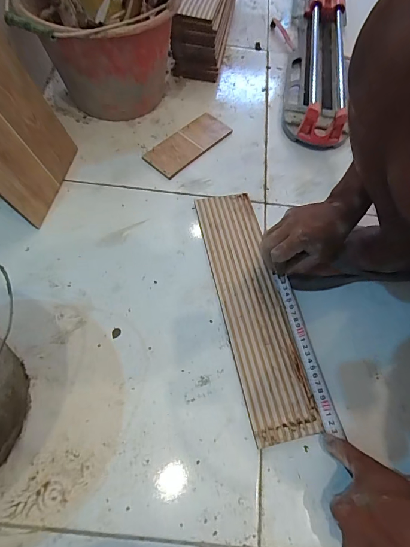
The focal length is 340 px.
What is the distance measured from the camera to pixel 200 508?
40.8 centimetres

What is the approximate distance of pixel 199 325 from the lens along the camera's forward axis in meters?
0.505

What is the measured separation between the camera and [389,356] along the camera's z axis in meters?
0.500

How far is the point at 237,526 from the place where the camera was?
403mm

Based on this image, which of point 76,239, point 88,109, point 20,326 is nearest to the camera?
point 20,326

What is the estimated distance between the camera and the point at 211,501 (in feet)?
1.351

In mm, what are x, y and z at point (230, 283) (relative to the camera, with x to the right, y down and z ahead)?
(40, 15, 533)

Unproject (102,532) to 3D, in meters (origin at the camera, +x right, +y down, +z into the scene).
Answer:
(-0.115, 0.292, 0.395)

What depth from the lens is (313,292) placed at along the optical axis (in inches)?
21.10

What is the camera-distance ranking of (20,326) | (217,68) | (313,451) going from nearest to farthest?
(313,451)
(20,326)
(217,68)

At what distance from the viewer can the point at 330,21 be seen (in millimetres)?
848

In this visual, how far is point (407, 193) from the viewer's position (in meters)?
0.292

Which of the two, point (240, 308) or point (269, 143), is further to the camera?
point (269, 143)

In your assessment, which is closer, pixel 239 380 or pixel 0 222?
pixel 239 380

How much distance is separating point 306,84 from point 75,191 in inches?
22.20

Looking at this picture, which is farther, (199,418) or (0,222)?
(0,222)

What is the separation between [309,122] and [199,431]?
575 mm

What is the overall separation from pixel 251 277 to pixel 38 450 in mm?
365

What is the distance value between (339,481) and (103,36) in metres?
0.699

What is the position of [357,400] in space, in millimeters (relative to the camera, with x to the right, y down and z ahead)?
(214, 179, 477)

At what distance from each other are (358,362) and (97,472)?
1.241ft

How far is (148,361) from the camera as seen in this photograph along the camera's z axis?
477 mm

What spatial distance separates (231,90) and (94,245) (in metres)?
0.496
